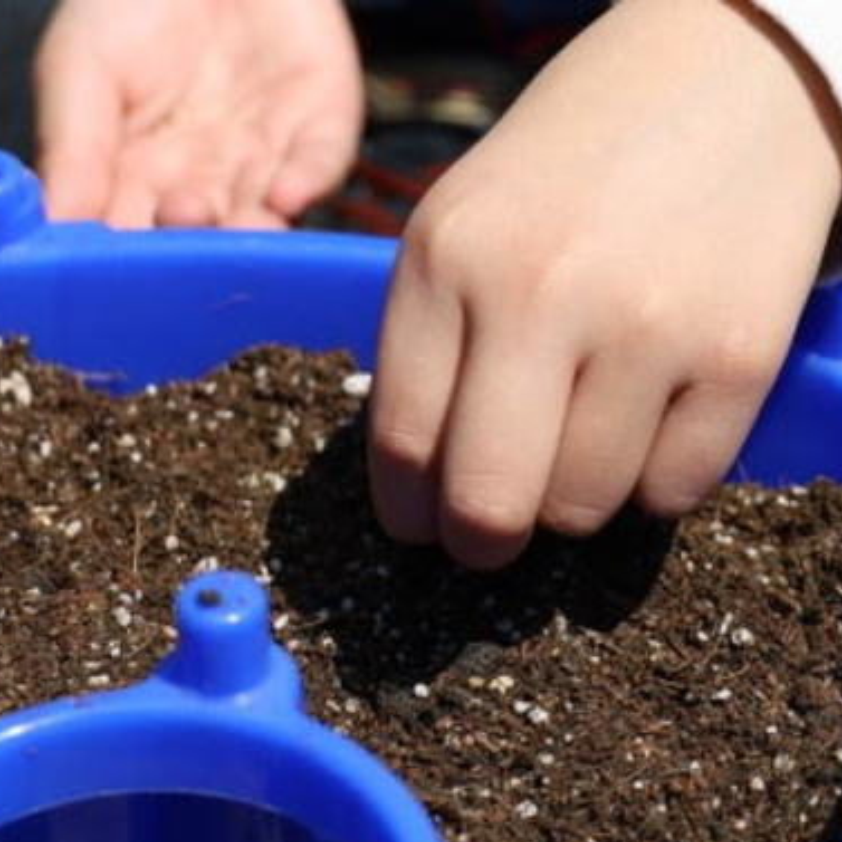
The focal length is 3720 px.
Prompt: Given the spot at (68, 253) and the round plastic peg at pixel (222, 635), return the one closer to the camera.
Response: The round plastic peg at pixel (222, 635)

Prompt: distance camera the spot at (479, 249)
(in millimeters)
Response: Roughly 693 mm

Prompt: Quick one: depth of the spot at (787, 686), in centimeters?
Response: Roughly 71.1 cm

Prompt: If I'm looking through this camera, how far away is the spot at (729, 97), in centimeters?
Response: Roughly 73.0 cm

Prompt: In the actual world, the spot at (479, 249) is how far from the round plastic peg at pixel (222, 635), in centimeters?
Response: Roughly 8.9 cm

